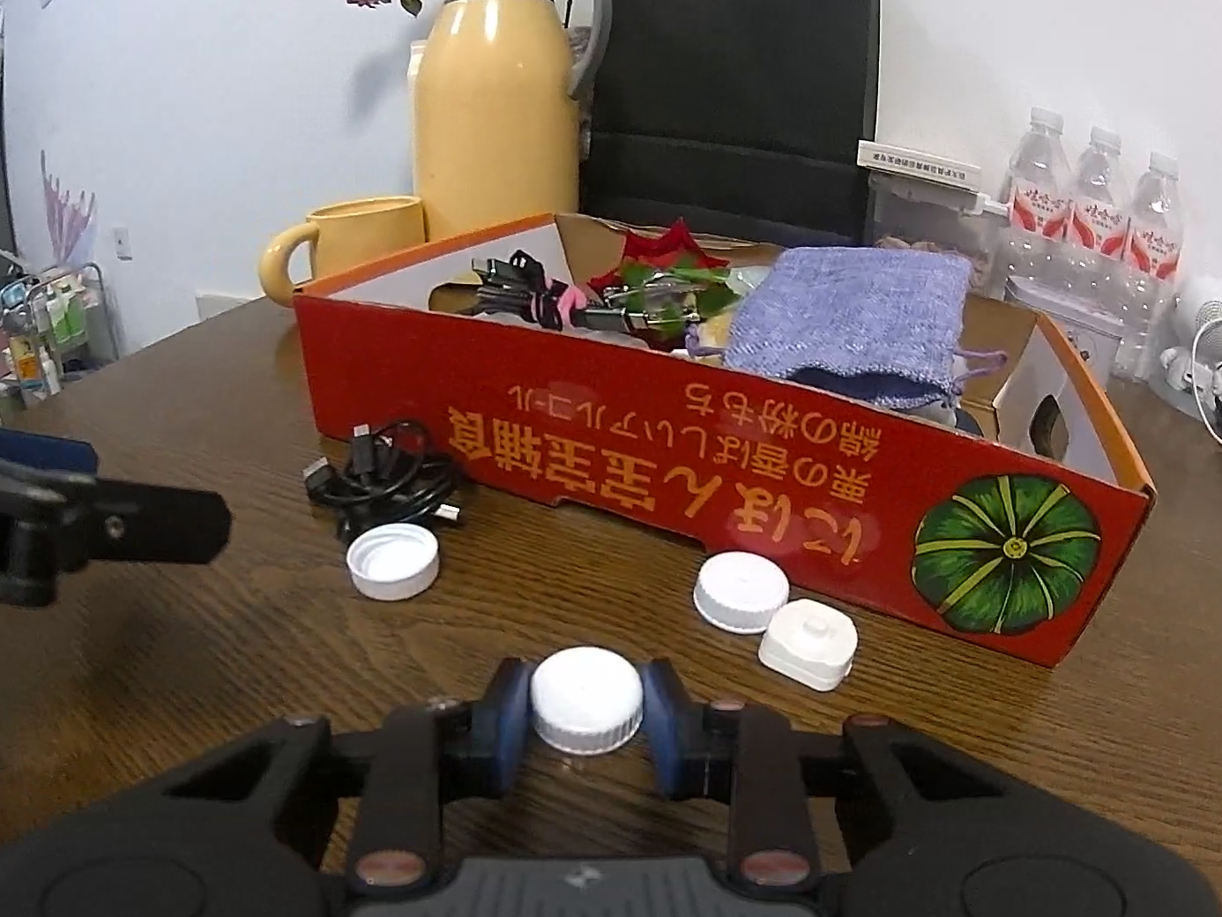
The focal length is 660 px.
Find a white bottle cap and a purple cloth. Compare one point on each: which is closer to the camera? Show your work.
White bottle cap: at (586, 694), depth: about 14.3 cm
Purple cloth: at (866, 324), depth: about 21.7 cm
Compare the depths: 14.3 < 21.7
Answer: white bottle cap
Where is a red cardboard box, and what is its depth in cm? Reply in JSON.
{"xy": [998, 539], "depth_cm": 16.5}
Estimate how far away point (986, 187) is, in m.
0.483
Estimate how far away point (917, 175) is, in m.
0.393
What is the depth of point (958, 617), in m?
0.185
